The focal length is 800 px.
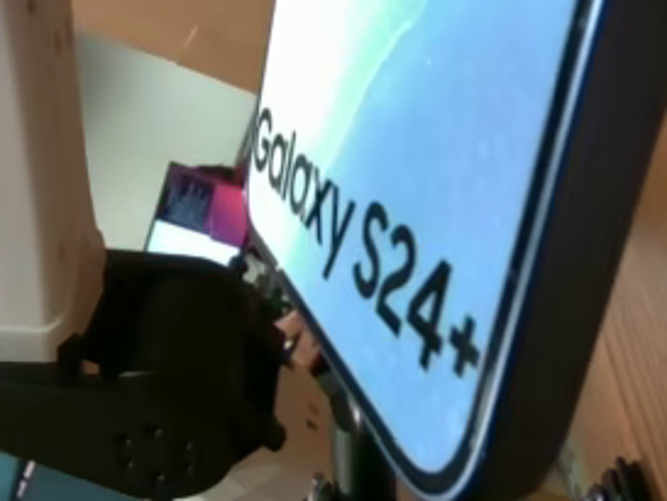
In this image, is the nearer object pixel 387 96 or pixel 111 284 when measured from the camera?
pixel 387 96

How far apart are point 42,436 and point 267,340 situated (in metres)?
0.100

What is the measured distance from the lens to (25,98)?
259 millimetres

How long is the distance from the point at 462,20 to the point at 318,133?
3.2cm

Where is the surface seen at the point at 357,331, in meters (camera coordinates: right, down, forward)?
(0.002, 0.008, 0.075)

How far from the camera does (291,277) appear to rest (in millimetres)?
94

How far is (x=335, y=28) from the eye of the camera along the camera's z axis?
0.288 feet

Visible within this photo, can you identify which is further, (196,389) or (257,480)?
(257,480)

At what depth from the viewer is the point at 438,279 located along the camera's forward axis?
61 millimetres

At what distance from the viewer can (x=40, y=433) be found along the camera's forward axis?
1.062ft

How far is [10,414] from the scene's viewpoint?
31.8 centimetres

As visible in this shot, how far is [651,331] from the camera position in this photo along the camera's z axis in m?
0.641

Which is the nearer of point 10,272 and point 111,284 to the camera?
point 10,272

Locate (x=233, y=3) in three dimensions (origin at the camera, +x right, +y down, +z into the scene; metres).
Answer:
(-0.105, -0.264, 0.857)

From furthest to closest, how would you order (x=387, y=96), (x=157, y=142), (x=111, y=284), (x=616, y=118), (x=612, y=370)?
1. (x=157, y=142)
2. (x=612, y=370)
3. (x=111, y=284)
4. (x=387, y=96)
5. (x=616, y=118)

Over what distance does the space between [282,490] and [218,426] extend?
62 millimetres

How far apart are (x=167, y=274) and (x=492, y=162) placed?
0.308 metres

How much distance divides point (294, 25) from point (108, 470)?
0.274 metres

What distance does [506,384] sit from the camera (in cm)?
5.3

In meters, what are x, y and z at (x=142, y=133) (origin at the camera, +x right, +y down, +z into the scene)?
(-0.830, -0.517, 3.571)

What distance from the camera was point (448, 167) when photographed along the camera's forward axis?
2.39 inches

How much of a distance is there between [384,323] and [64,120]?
9.31 inches

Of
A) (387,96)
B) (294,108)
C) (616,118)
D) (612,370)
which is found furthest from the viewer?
(612,370)
